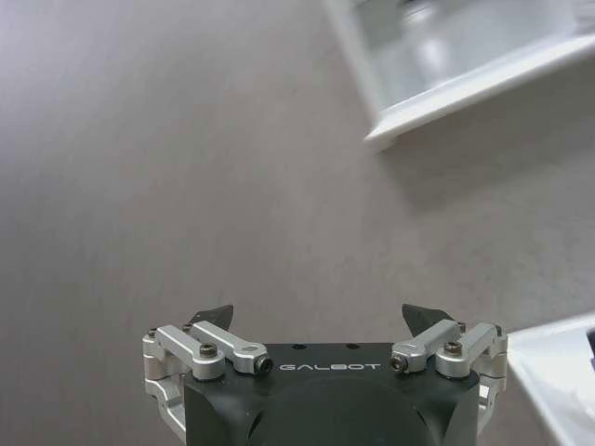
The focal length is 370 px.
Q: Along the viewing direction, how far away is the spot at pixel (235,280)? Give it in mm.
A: Somewhere near 74 mm.
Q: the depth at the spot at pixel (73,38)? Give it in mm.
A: Close to 78 mm.
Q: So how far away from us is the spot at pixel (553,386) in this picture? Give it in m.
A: 0.060 m from the camera.
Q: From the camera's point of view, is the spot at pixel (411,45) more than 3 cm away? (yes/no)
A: Yes
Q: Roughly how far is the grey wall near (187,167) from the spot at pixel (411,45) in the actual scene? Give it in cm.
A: Around 4.9 cm.
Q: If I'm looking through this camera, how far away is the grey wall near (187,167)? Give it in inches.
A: I'd say 3.0 in.
